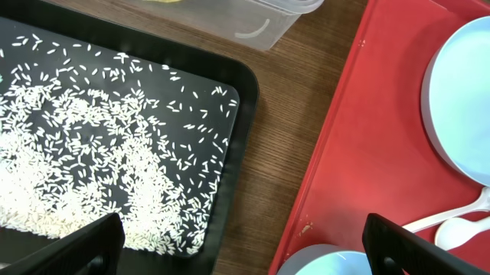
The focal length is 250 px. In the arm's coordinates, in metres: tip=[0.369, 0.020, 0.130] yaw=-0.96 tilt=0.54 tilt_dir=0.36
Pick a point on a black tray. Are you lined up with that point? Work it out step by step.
Black tray: pixel (34, 12)
Where the gripper would land: (222, 184)
Offset right in the image ≈ -0.153 m
Offset up in the image ≈ 0.139 m
Image right, in the arm's axes = (cos(yaw), sin(yaw)) = (cos(-0.96), sin(-0.96)) = (0.574, -0.819)
Image up, in the arm's axes = (-sin(yaw), cos(yaw)) = (0.819, 0.574)
Move = offset right * image right + offset up * image up = -0.153 * (0.574, -0.819) + 0.139 * (0.819, 0.574) = (0.026, 0.205) m
Goal = tip + move = (0.369, 0.020) + (0.026, 0.205) = (0.395, 0.225) m
Length of the move = sqrt(0.026^2 + 0.205^2) = 0.207 m
Lined up (within 0.02 m)? 0.207 >= 0.02, so no
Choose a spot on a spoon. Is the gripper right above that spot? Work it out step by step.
Spoon: pixel (458, 229)
Where the gripper would land: (222, 184)
Offset right in the image ≈ 0.249 m
Offset up in the image ≈ -0.049 m
Image right, in the arm's axes = (cos(yaw), sin(yaw)) = (cos(-0.96), sin(-0.96)) = (0.574, -0.819)
Image up, in the arm's axes = (-sin(yaw), cos(yaw)) = (0.819, 0.574)
Move = offset right * image right + offset up * image up = 0.249 * (0.574, -0.819) + (-0.049) * (0.819, 0.574) = (0.103, -0.232) m
Goal = tip + move = (0.369, 0.020) + (0.103, -0.232) = (0.472, -0.212) m
Length of the move = sqrt(0.103^2 + (-0.232)^2) = 0.254 m
Lined up (within 0.02 m)? 0.254 >= 0.02, so no
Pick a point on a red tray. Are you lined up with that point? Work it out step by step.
Red tray: pixel (378, 172)
Where the gripper would land: (222, 184)
Offset right in the image ≈ 0.161 m
Offset up in the image ≈ 0.010 m
Image right, in the arm's axes = (cos(yaw), sin(yaw)) = (cos(-0.96), sin(-0.96)) = (0.574, -0.819)
Image up, in the arm's axes = (-sin(yaw), cos(yaw)) = (0.819, 0.574)
Move = offset right * image right + offset up * image up = 0.161 * (0.574, -0.819) + 0.010 * (0.819, 0.574) = (0.101, -0.126) m
Goal = tip + move = (0.369, 0.020) + (0.101, -0.126) = (0.470, -0.106) m
Length of the move = sqrt(0.101^2 + (-0.126)^2) = 0.161 m
Lined up (within 0.02 m)? 0.161 >= 0.02, so no
